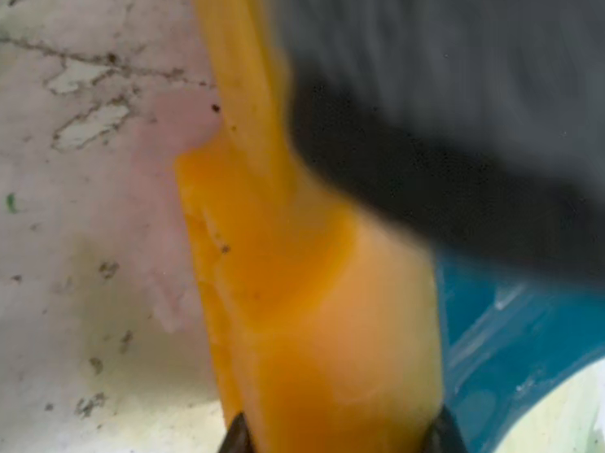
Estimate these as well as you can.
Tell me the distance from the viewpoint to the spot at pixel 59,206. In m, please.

About 0.115 m

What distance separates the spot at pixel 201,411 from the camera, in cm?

About 14.1 cm

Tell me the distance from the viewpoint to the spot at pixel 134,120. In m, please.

About 0.115 m

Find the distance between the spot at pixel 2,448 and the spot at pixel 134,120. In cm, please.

About 6.9 cm

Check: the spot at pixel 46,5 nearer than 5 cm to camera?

No

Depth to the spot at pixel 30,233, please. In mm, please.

About 115 mm

